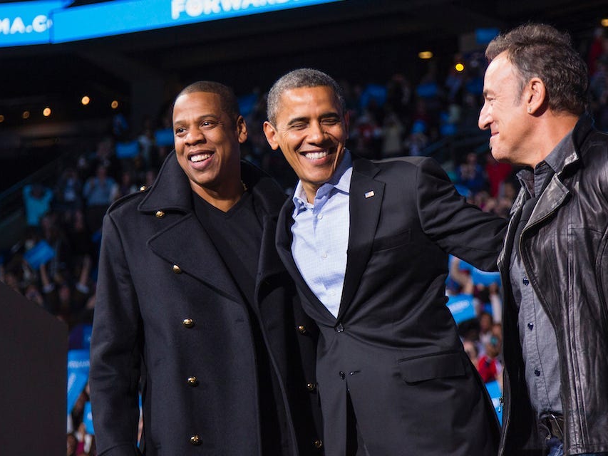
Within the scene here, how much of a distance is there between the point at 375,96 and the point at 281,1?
1.98m

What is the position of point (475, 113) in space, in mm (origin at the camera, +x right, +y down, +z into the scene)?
(2196, -1470, 13044)

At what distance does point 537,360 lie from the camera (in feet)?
6.71

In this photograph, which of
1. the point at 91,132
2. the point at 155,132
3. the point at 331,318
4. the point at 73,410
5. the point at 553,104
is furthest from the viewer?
the point at 91,132

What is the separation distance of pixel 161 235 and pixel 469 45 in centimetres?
1336

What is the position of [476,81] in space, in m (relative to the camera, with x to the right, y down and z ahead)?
(2.30, -1.96, 13.58)

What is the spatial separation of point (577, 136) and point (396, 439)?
0.84 meters

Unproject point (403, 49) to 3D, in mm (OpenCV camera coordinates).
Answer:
(1666, -2983, 17026)

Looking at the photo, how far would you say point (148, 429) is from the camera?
2.74 m

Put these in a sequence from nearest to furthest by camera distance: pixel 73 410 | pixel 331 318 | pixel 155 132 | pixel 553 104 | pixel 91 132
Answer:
pixel 553 104
pixel 331 318
pixel 73 410
pixel 155 132
pixel 91 132

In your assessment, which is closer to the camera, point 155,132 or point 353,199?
point 353,199

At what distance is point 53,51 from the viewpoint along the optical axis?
56.9ft

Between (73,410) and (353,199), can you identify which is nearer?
(353,199)

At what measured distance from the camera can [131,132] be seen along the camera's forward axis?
60.0 ft

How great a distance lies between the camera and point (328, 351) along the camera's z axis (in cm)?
257

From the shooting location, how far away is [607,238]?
6.36ft

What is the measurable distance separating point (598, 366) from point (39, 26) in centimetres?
1637

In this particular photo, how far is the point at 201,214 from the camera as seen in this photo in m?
2.90

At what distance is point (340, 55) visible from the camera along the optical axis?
57.3 ft

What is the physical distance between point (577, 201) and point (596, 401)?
390mm

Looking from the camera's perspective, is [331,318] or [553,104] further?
[331,318]

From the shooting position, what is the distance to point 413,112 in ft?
47.1

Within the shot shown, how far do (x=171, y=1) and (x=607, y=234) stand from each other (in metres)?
14.4
